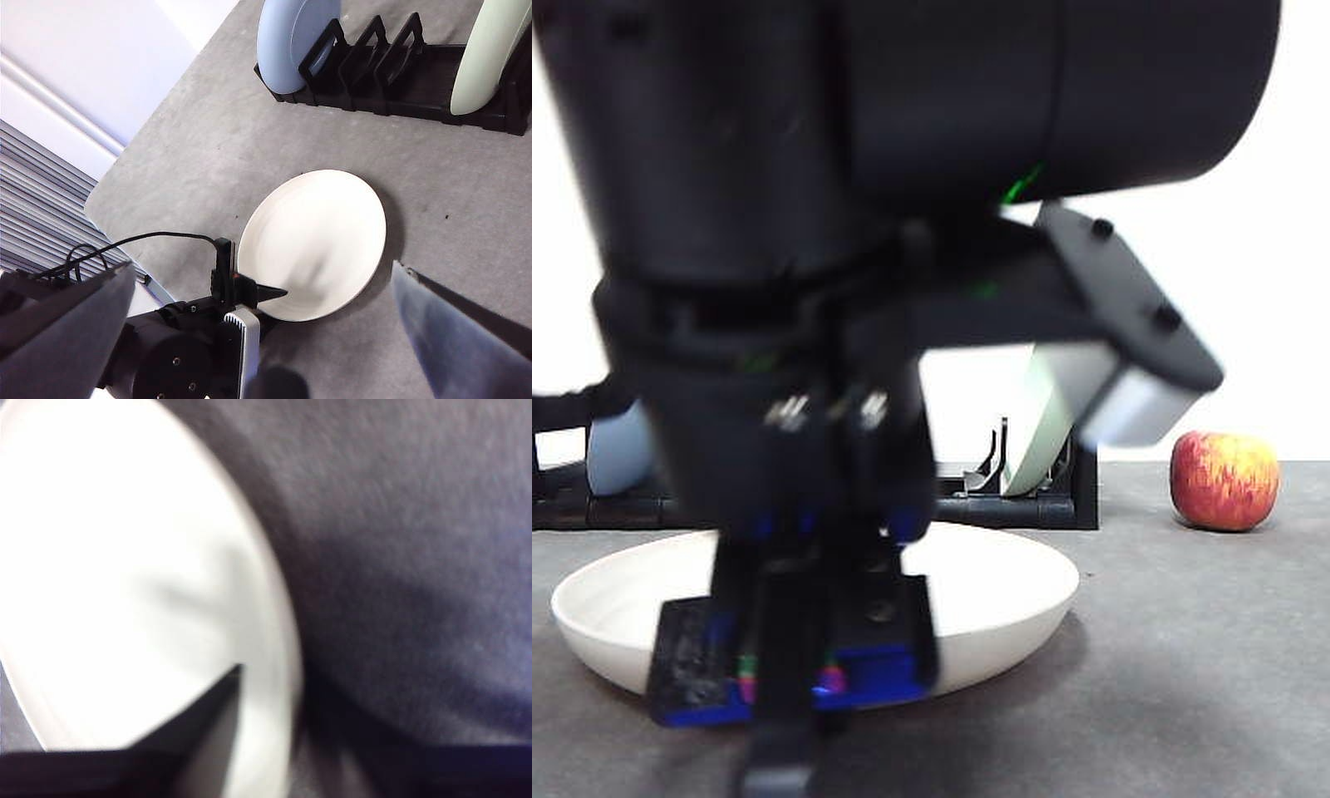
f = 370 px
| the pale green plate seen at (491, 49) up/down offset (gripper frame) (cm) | 7.5 up |
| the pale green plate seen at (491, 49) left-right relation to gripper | right |
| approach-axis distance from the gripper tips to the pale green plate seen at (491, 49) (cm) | 21.9 |
